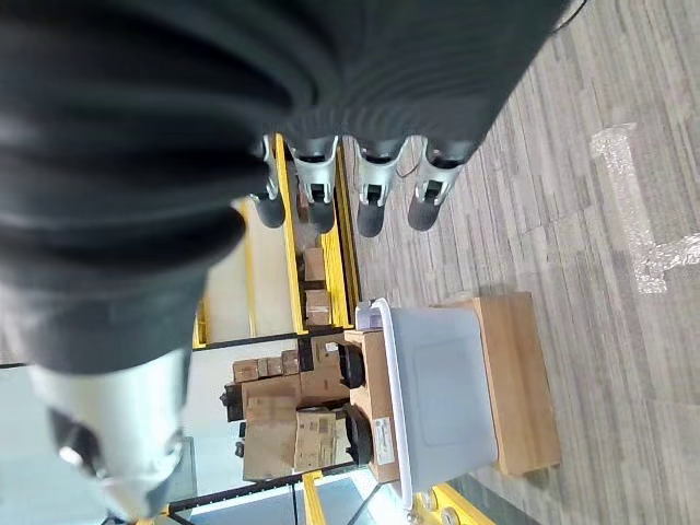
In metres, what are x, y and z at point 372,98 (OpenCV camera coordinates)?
(0.009, -0.040, 0.077)

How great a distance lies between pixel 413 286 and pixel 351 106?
181.6 cm

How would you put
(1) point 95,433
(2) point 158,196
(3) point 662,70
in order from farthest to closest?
(3) point 662,70
(1) point 95,433
(2) point 158,196

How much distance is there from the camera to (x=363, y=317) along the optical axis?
40.42 inches

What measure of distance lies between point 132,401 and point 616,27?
109.8 cm

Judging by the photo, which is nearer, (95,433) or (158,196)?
(158,196)

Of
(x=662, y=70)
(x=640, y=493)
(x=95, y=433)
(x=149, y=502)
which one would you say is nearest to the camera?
(x=95, y=433)

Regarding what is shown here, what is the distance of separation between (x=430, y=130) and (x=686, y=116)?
875 mm

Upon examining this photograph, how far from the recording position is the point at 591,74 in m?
0.80

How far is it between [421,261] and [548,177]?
812 millimetres

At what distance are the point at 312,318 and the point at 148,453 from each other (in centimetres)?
252.6

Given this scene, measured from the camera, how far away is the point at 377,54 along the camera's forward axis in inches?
2.50

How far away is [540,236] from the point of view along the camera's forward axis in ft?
3.28

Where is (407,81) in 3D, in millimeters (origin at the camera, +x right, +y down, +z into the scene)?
(16, -42, 73)

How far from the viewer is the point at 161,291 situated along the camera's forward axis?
0.06 metres

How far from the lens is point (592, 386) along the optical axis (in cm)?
88.6

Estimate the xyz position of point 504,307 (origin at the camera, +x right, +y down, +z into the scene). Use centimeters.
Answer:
(50.1, 8.3, 99.6)

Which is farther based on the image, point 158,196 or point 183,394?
point 183,394

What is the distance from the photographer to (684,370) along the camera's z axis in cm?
68.1

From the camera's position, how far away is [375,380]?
955 mm

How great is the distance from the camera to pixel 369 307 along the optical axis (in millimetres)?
1033

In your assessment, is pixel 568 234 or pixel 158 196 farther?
pixel 568 234

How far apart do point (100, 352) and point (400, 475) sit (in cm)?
99.0
